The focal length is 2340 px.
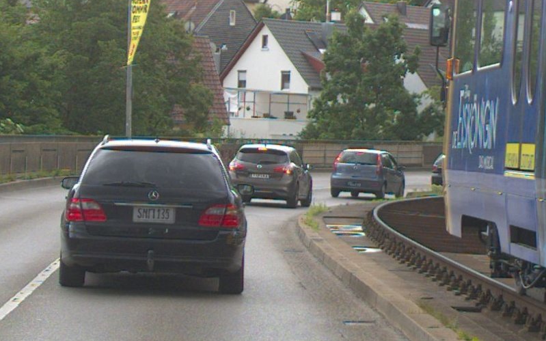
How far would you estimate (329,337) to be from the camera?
59.6 ft

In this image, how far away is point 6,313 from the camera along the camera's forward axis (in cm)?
1942

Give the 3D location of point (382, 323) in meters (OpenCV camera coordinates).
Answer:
(0.93, 1.29, 19.88)

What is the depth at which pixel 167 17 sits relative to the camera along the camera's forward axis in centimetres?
7697

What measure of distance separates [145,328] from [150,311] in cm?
192

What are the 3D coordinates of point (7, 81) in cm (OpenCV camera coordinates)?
(-883, -293, 7761)

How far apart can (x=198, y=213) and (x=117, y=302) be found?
1.15 metres

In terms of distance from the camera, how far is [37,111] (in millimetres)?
78151

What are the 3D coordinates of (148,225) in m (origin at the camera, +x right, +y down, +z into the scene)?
(-1.12, 0.49, 21.05)

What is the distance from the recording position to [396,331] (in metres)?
19.0

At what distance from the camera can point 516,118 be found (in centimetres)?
1699

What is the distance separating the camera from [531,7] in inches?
655

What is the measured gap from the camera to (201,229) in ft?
70.0

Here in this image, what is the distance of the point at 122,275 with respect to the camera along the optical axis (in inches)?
851
